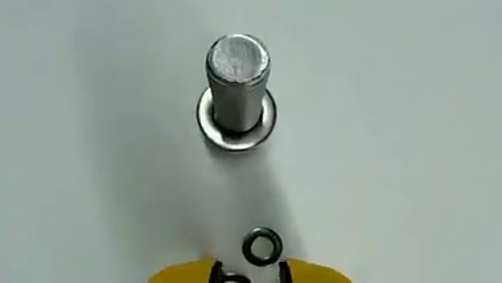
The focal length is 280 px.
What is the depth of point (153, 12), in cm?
15.7
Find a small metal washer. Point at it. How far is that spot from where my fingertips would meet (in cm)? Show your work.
Where the fingertips would meet: pixel (264, 251), depth ~ 12.8 cm
Small metal washer: pixel (263, 232), depth ~ 12.7 cm
Ahead = object depth - fingertip depth = 12.7 - 12.8 = -0.1 cm
Right of the fingertips ~ -0.1 cm
Down from the fingertips ~ -1.0 cm
Distance = sqrt(ahead**2 + right**2 + down**2) = sqrt((-0.1)**2 + (-0.1)**2 + (-1.0)**2) = 1.0 cm
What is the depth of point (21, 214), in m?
0.12
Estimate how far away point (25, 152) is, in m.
0.13
